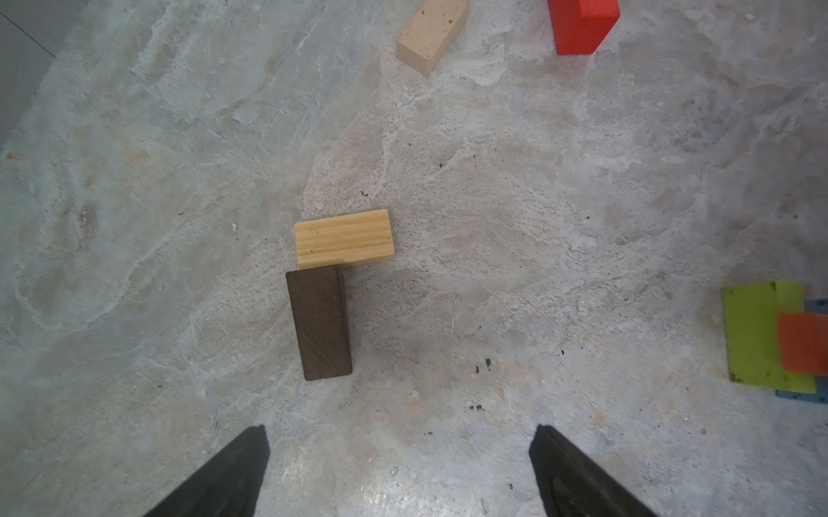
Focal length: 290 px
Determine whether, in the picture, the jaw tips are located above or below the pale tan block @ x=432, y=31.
Below
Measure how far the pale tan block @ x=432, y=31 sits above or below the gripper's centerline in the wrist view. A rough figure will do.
14 cm up
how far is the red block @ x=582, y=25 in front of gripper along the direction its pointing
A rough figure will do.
About 20 cm
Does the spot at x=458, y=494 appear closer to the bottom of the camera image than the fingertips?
Yes
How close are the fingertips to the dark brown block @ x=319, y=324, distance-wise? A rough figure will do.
About 9 cm
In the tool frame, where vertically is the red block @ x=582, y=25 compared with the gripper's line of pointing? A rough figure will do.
14 cm up
